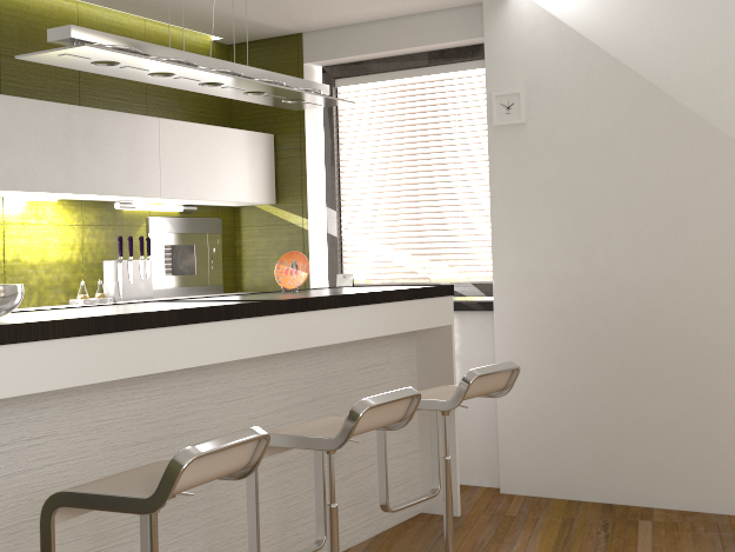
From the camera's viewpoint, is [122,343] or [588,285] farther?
[588,285]

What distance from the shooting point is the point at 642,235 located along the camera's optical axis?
5.21 m

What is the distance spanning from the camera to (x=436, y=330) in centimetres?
520

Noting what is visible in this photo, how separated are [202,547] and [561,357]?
236cm

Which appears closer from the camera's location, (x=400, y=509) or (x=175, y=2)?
(x=400, y=509)

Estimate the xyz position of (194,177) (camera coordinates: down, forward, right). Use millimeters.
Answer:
(-550, 5770, -962)

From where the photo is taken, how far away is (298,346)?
157 inches

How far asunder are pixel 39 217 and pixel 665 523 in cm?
338

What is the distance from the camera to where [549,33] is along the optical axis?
542 centimetres

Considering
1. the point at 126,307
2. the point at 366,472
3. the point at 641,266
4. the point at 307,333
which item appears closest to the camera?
the point at 126,307

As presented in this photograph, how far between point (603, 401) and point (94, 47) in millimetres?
3206

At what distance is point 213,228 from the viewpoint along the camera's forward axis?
21.0 ft

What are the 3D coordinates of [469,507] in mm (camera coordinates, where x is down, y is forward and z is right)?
(1170, 5349, 517)

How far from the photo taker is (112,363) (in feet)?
10.3

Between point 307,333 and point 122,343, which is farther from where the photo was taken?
point 307,333

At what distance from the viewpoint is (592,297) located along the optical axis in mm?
5354

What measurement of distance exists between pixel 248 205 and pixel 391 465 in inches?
86.1

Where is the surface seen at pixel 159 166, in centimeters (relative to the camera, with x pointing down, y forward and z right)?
(-58, 552, -111)

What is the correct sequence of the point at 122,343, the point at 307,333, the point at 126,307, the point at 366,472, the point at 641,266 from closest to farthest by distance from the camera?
the point at 122,343
the point at 126,307
the point at 307,333
the point at 366,472
the point at 641,266

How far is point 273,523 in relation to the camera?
4187mm

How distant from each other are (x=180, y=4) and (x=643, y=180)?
259cm

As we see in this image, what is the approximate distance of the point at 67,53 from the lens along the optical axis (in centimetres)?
340

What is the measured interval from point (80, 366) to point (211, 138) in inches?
120
